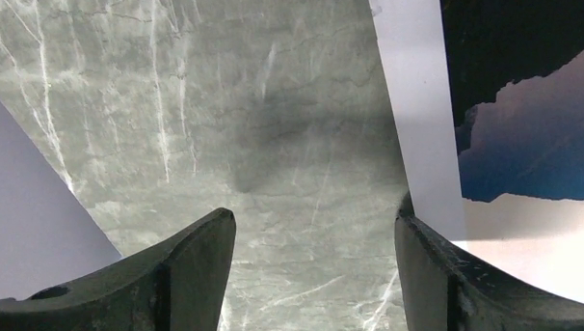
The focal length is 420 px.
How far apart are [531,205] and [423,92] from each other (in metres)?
0.05

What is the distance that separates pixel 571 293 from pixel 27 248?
233 mm

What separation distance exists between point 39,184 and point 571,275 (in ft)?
0.74

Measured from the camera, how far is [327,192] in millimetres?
149

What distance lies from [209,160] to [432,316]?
9.5 centimetres

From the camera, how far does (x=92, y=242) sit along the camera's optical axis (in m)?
0.23

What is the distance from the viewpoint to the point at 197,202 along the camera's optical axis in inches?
6.83

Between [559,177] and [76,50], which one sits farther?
[76,50]

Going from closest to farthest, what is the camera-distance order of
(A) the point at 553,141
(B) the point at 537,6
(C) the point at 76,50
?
(B) the point at 537,6, (A) the point at 553,141, (C) the point at 76,50

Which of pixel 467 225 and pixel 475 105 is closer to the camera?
pixel 475 105

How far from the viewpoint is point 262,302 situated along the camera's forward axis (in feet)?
0.70

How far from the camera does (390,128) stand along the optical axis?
4.87 inches

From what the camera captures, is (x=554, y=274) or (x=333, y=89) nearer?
(x=333, y=89)

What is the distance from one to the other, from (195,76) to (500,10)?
0.290 ft

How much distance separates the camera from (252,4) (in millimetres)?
111

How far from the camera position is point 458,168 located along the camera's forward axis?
125 millimetres

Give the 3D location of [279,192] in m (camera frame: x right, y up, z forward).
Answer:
(-0.004, -0.010, 0.156)

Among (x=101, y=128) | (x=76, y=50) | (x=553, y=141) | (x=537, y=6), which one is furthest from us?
(x=101, y=128)

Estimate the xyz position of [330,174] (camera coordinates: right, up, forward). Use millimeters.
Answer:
(13, -3, 143)

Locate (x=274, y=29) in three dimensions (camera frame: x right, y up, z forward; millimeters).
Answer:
(-5, 37, 114)

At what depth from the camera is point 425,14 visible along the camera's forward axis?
3.87 inches

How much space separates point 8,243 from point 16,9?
10.8 cm

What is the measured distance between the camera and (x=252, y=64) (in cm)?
12.3
